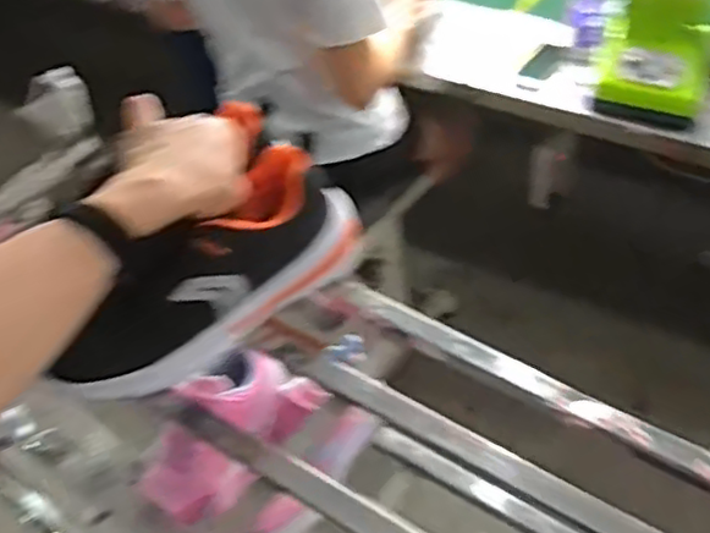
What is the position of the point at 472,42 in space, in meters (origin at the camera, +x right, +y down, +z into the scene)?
(0.242, -0.461, 1.536)

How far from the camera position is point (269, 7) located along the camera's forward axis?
49.11 inches

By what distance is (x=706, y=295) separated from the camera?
6.727 ft

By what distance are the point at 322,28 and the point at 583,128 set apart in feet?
1.60

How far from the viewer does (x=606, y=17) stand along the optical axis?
1.33m

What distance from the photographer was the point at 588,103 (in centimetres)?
131.5

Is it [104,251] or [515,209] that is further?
[515,209]

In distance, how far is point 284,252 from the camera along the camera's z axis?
640 mm

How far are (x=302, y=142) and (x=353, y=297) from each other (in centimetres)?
14.1

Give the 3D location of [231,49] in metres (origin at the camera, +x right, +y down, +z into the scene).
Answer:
(-0.205, -0.371, 1.337)

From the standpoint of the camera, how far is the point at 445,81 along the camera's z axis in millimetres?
1463

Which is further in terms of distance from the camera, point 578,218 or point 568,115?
point 578,218

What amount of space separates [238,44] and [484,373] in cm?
91.1

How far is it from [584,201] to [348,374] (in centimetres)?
187.7

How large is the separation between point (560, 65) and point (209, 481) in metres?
0.99

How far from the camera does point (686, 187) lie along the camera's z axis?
214.4 cm

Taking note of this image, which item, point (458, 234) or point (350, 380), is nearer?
point (350, 380)

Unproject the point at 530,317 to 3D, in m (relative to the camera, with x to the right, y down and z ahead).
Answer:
(0.528, 0.152, 2.244)

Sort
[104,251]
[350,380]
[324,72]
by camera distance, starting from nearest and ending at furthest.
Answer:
[104,251], [350,380], [324,72]

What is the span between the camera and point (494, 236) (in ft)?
7.76

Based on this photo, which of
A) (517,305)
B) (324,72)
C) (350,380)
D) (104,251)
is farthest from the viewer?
(517,305)

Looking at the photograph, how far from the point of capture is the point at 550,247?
7.609 ft

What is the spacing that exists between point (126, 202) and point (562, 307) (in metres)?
1.89
